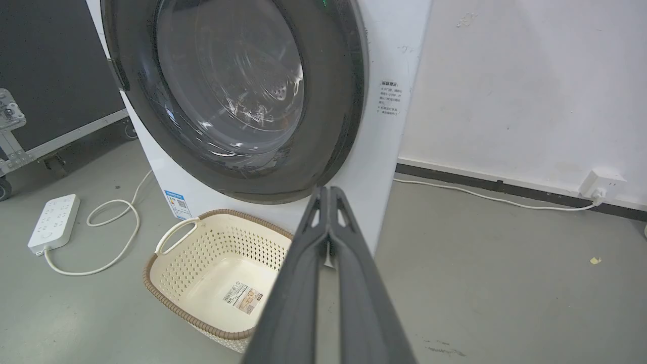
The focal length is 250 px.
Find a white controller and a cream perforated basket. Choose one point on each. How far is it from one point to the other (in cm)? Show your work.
White controller: at (52, 230), depth: about 72.8 cm
Cream perforated basket: at (210, 277), depth: about 64.2 cm
Gap across the image: about 55.5 cm
Depth gap = 72.8 - 64.2 = 8.6 cm
Distance = sqrt(gap across the image^2 + depth gap^2) = sqrt(55.5^2 + 8.6^2) = 56.2 cm
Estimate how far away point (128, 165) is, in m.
1.080
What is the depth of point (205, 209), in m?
0.686
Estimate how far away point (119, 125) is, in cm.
121.6
